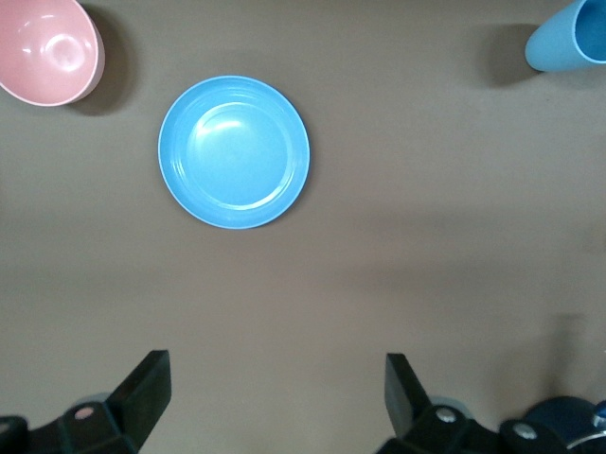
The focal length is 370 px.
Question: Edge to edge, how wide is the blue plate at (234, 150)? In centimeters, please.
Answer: 20.3 centimeters

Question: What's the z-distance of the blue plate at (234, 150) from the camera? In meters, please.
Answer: 0.501 meters

